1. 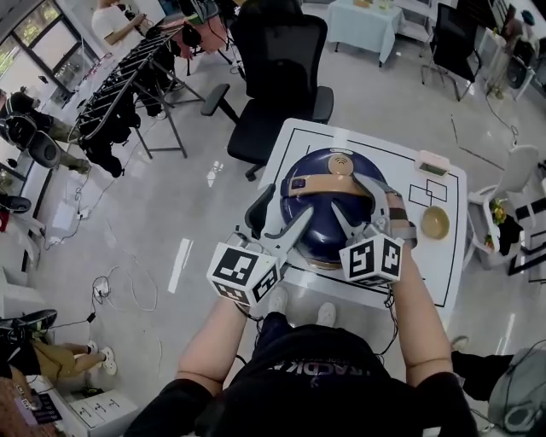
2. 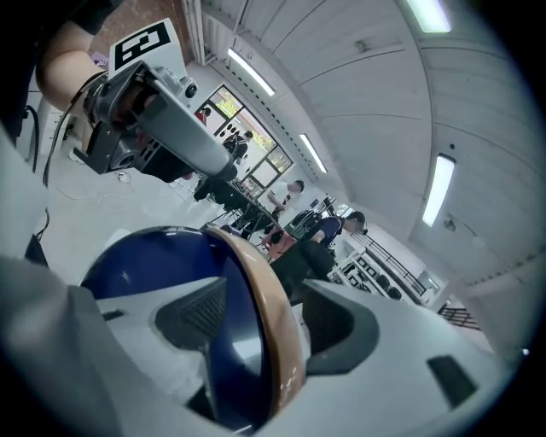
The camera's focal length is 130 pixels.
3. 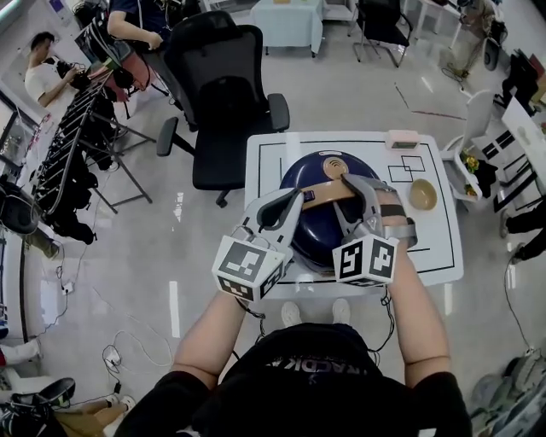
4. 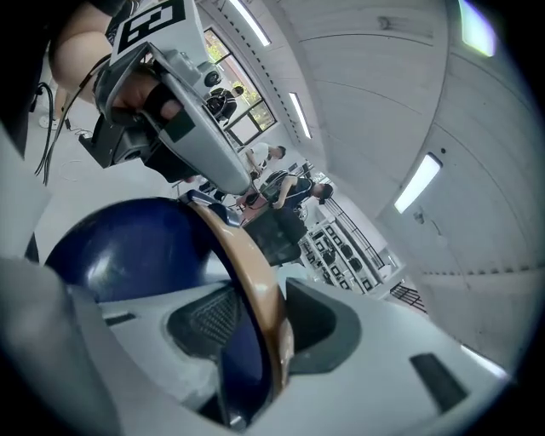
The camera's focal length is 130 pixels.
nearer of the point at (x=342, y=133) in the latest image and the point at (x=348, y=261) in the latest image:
the point at (x=342, y=133) in the latest image
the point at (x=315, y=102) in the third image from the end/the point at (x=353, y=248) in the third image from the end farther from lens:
the point at (x=353, y=248) in the third image from the end
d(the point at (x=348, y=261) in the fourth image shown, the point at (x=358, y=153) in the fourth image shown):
2.14 m
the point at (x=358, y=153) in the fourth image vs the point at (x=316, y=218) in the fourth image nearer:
the point at (x=358, y=153) in the fourth image
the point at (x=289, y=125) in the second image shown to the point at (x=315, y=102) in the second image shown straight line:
1.41 m
